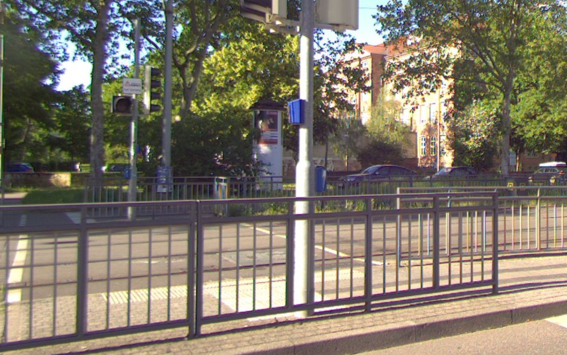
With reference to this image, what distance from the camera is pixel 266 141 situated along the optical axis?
26.7 metres

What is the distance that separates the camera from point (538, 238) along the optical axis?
8.81 metres

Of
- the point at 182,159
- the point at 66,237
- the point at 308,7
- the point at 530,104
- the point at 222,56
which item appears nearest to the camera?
the point at 308,7

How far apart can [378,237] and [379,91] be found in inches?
2609

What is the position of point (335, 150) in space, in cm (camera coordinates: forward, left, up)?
(6924, -616, 298)

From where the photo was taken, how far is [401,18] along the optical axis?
31887 millimetres

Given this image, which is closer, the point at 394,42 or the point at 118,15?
the point at 118,15

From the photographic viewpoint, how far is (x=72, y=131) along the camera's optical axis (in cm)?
4224

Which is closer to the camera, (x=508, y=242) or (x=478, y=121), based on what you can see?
(x=508, y=242)

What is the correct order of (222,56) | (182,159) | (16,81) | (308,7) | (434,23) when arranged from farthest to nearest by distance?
(16,81) > (222,56) > (434,23) > (182,159) > (308,7)

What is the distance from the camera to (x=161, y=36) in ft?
82.9

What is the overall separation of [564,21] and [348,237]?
30859 millimetres

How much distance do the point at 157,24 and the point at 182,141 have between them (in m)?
5.44

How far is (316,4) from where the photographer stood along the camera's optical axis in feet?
16.3

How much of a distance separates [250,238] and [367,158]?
115ft

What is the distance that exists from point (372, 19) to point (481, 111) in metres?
23.4

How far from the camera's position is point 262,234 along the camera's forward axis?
10.0 metres

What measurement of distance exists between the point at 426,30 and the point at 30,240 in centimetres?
2629

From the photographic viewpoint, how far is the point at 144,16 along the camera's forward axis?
2503cm

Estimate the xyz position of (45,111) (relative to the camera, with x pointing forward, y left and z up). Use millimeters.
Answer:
(49298, 17877, 4991)

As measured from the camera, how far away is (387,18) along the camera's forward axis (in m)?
32.2

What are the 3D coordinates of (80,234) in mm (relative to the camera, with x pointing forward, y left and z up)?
(10798, 3323, -902)

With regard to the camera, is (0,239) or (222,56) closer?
(0,239)
